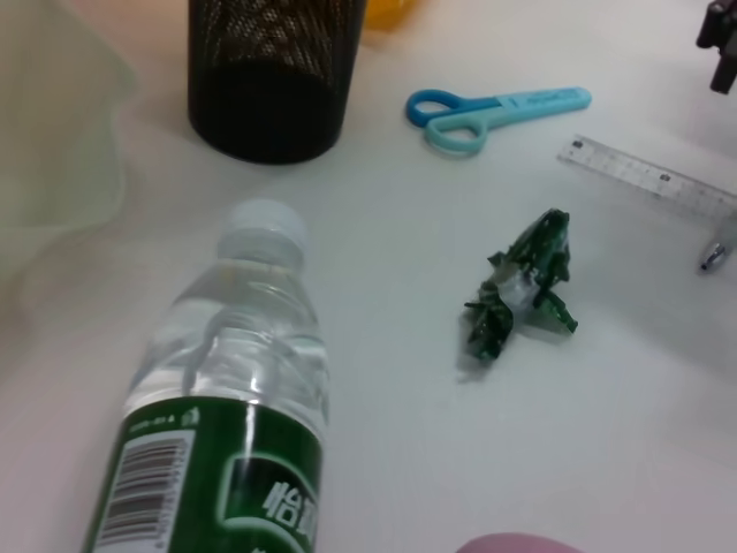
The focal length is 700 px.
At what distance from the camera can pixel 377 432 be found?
25.6 cm

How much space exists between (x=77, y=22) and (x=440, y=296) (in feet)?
0.62

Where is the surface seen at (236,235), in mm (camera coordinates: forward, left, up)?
(256, 45, 16)

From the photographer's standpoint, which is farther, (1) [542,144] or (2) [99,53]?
(1) [542,144]

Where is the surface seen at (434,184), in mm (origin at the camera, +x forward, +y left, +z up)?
(356, -38, 48)

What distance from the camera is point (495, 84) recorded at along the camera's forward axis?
1.410ft

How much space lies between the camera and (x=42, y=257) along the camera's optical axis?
282 millimetres

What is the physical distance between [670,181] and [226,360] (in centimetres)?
28.6

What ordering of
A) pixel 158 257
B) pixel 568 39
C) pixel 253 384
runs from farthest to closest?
pixel 568 39
pixel 158 257
pixel 253 384

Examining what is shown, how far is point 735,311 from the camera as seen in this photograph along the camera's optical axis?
333mm

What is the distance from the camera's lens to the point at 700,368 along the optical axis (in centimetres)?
30.5

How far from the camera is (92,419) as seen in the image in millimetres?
241

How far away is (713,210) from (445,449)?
0.22 m

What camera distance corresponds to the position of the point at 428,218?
0.34 meters

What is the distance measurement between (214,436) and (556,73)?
1.182ft

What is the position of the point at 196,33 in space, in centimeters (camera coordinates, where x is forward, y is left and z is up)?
(31.0, 7.2, 10.8)

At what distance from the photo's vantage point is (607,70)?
46.6 cm

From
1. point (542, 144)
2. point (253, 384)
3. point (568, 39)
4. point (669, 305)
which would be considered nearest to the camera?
point (253, 384)

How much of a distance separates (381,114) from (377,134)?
0.02 metres

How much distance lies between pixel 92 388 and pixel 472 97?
274mm

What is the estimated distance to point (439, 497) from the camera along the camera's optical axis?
245mm

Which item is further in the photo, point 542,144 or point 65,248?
point 542,144
